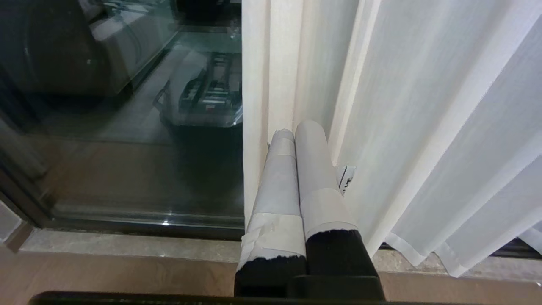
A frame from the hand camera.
i need the depth for the point at 289,78
[mm] 395
Is the point at 380,78 at a shallower depth than the point at 229,258? yes
Find the real distance, not the image one, between the point at 380,78 and the point at 23,239. [mm] 1317
